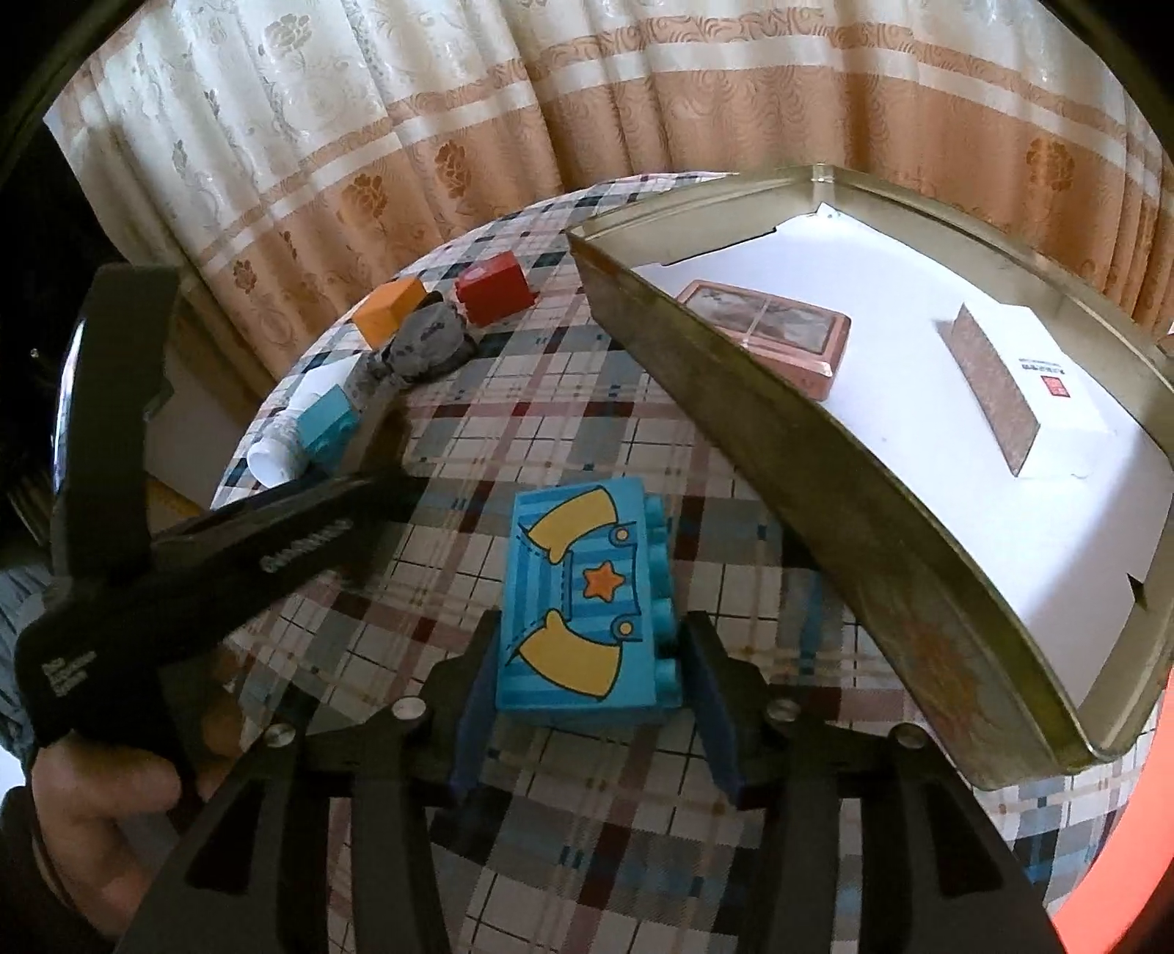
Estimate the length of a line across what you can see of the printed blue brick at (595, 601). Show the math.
Real size ≈ 4.3 cm
Opposite edges: (502, 606), (672, 597)
Size in the image = sqrt((672 - 502)^2 + (606 - 597)^2) = 170 px
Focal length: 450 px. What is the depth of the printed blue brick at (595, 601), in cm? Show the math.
Depth = focal length * real size / size in the image = 450 * 4.3 / 170 = 11.4 cm
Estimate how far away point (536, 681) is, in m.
0.098
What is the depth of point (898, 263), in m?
0.190
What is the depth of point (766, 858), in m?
0.045
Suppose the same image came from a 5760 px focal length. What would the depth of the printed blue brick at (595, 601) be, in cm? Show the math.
Depth = focal length * real size / size in the image = 5760 * 4.3 / 170 = 145.7 cm
